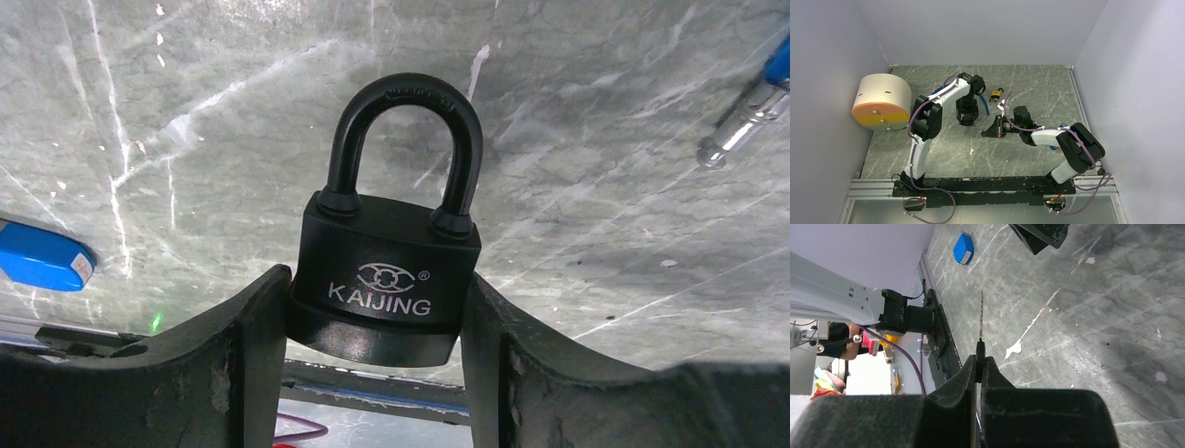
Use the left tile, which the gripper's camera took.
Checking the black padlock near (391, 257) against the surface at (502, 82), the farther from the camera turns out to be the surface at (502, 82).
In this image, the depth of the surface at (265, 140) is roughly 17 cm.
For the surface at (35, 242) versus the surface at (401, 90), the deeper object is the surface at (35, 242).
